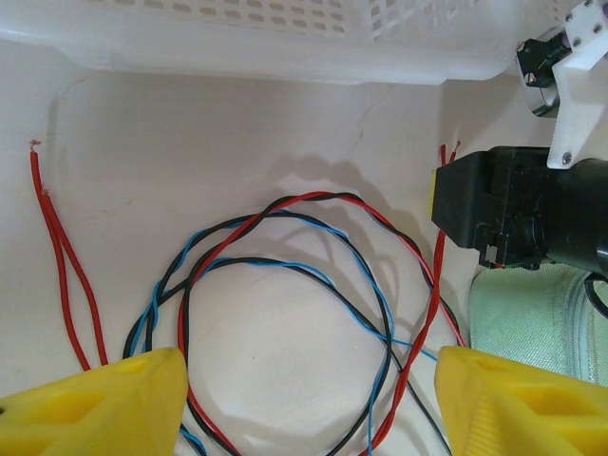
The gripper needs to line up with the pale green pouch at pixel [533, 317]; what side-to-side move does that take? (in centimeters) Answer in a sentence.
Measured left/right from the fingertips, the pale green pouch at pixel [533, 317] sits 15.8 cm to the right.
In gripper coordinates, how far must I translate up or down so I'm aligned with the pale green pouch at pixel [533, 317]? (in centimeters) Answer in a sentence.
The up/down move of the end effector in its own frame that lines it up with the pale green pouch at pixel [533, 317] is 9.8 cm down.
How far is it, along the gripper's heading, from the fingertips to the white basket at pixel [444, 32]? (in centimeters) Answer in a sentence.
The forward offset of the white basket at pixel [444, 32] from the gripper's fingertips along the approach axis is 18.5 cm.
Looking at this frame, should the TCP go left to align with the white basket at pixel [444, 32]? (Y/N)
N
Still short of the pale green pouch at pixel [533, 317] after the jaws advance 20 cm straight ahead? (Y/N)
N
